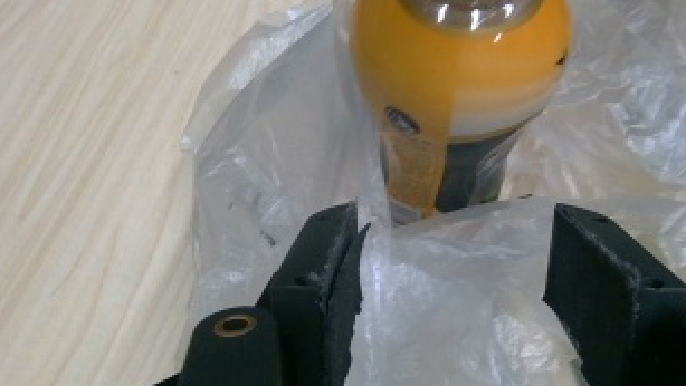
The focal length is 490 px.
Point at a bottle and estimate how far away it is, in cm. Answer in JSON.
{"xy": [461, 23], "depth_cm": 10.7}
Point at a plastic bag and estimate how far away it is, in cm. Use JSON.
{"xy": [662, 143], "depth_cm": 21.0}
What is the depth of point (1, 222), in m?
0.24
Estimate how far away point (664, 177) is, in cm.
21.2
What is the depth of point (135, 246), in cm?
23.2
